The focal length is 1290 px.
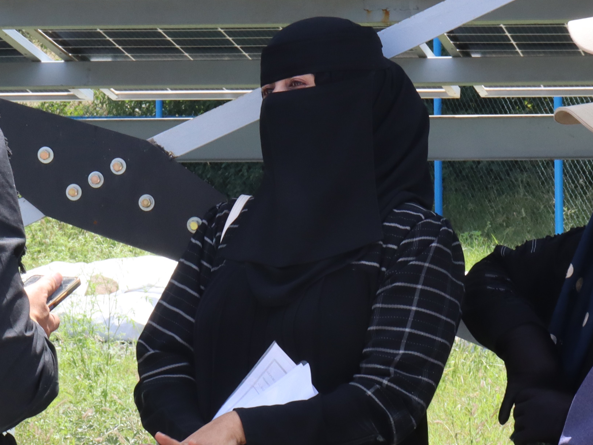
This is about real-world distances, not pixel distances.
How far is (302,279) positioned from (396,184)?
30cm

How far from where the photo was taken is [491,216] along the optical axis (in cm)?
1662

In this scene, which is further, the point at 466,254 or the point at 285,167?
the point at 466,254

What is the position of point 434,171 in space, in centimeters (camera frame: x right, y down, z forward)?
(156, -58, 1450)

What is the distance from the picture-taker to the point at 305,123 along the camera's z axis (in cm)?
283

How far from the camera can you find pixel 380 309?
2675 millimetres

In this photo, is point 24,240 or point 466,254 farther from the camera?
point 466,254

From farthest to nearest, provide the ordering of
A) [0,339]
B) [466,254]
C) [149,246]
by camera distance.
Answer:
1. [466,254]
2. [149,246]
3. [0,339]

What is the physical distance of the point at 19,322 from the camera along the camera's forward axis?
6.88 ft

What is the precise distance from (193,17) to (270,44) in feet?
9.52

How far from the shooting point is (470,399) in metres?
7.88

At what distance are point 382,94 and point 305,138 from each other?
0.66 ft

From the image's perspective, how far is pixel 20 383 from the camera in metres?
2.10

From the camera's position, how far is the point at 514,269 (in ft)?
11.2

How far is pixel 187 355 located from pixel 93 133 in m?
0.77

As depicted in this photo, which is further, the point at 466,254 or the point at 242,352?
the point at 466,254

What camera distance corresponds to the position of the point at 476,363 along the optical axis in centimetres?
852

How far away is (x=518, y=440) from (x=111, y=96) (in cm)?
488

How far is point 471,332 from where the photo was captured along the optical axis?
3317 millimetres

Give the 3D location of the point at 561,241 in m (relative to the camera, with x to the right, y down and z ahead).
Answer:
(0.71, 0.05, 3.41)

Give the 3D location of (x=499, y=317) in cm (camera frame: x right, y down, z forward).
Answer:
(50, 23, 314)

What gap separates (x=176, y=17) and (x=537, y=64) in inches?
69.2

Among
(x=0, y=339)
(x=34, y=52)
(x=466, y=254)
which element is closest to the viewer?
(x=0, y=339)
